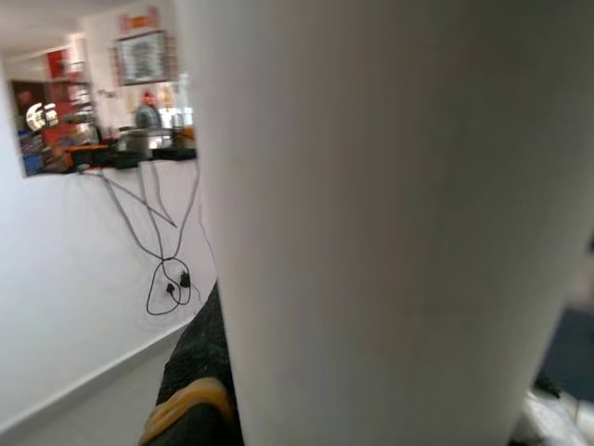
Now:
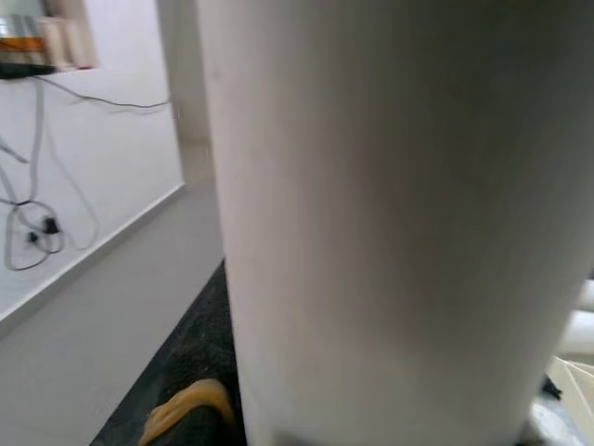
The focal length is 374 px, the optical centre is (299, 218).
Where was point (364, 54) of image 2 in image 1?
out of view
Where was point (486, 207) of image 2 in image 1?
out of view
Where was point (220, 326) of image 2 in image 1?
on the gripper
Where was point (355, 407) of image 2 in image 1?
out of view
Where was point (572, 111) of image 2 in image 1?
out of view
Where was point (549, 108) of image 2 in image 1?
out of view
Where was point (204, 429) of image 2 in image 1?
on the gripper
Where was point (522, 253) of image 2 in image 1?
out of view
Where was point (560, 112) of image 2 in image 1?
out of view
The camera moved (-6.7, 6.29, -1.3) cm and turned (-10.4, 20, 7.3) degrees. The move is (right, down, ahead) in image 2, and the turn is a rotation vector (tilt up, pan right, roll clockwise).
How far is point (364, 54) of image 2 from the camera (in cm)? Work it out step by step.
In image 1: out of view, so can't triangulate
Estimated depth ≈ 4.6 cm
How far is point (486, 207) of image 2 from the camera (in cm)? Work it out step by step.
In image 1: out of view, so can't triangulate
Estimated depth ≈ 4.9 cm
